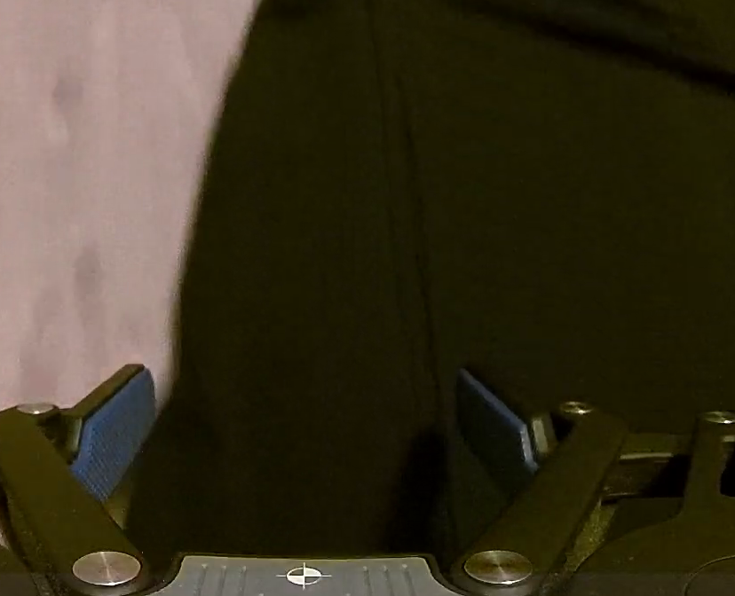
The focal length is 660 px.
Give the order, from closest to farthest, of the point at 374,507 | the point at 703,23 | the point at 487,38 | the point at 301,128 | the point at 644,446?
the point at 644,446
the point at 374,507
the point at 301,128
the point at 487,38
the point at 703,23

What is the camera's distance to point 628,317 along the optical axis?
0.688 ft

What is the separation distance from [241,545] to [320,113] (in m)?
0.13

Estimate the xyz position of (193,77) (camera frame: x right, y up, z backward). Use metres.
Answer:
(-0.060, 0.077, -0.218)

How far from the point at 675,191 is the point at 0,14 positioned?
0.899 feet

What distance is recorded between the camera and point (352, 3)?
0.23 m

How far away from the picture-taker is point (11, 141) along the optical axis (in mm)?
188

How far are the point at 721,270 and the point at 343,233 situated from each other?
152 mm

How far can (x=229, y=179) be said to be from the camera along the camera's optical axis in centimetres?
18.0

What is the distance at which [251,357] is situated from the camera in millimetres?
167

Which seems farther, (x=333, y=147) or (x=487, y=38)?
(x=487, y=38)

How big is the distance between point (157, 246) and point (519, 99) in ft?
0.47

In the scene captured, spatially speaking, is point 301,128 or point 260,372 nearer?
point 260,372

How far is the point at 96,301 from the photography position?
0.585 ft

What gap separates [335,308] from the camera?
179 millimetres

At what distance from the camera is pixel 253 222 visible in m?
0.18

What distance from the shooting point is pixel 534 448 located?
10.1 centimetres

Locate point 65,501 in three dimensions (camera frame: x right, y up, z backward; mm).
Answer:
(-36, -26, -73)

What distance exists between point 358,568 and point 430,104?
181 millimetres

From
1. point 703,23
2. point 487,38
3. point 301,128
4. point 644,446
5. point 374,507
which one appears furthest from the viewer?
point 703,23

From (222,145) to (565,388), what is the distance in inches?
4.86

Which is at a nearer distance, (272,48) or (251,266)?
(251,266)

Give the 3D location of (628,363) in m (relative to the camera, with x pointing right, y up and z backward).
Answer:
(0.084, -0.022, -0.203)
